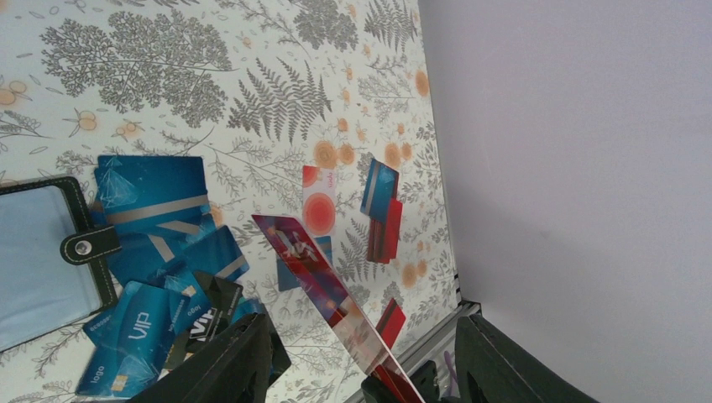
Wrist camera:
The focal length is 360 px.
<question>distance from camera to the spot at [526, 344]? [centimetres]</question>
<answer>Depth: 72.2 cm.</answer>
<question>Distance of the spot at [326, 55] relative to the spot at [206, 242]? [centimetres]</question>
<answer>I get 28.6 cm.</answer>
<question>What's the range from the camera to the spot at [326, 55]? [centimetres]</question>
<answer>Close to 47.9 cm.</answer>
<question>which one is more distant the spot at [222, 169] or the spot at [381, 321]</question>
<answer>The spot at [381, 321] lies farther out.</answer>
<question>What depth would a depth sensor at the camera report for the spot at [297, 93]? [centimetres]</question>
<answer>The camera is 43.9 cm from the spot at [297, 93].</answer>
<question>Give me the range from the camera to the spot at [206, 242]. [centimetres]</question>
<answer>34.3 cm, roughly.</answer>
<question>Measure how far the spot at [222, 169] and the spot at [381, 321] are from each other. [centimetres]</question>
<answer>Just about 32.0 cm.</answer>
